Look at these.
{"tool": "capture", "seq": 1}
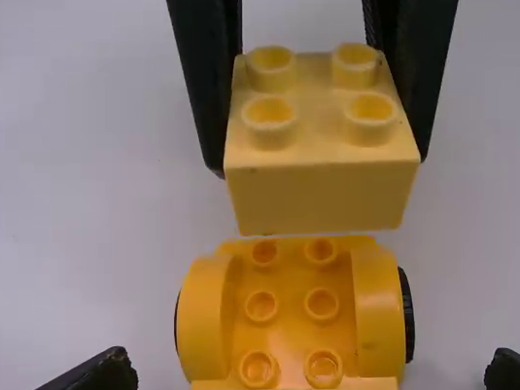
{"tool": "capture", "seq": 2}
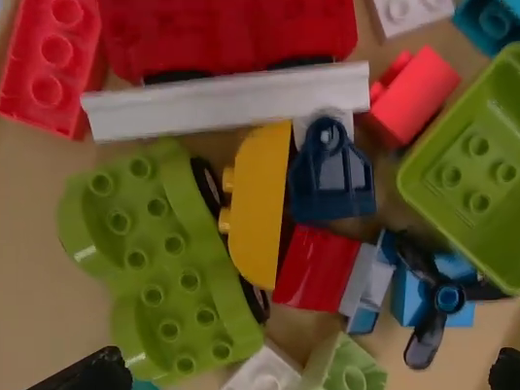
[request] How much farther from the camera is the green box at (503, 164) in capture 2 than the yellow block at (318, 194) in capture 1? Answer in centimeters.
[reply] 8.9
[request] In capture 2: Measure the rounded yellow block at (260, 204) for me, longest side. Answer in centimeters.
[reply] 5.8
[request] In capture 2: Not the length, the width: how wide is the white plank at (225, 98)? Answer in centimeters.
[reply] 1.8
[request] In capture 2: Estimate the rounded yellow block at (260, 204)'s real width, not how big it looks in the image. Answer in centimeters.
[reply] 2.0
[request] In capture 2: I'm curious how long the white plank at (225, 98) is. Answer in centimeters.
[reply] 9.9
